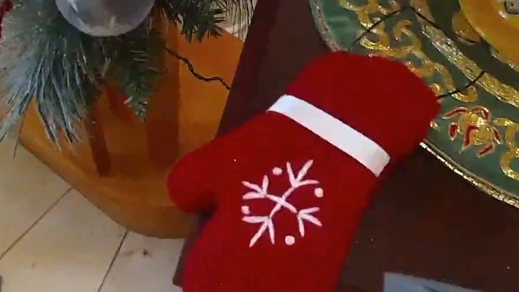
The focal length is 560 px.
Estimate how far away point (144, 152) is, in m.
0.79
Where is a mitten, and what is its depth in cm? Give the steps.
Location: (287, 182)
Endpoints: (210, 142), (356, 226)
Size in the image = √((356 - 210)² + (226 - 142)²) = 168 px
True size ≈ 6.3 cm
Distance = focal length · true size / size in the image = 560 · 6.3 / 168 = 21.0 cm
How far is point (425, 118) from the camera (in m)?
0.22
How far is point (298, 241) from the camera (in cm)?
19.4
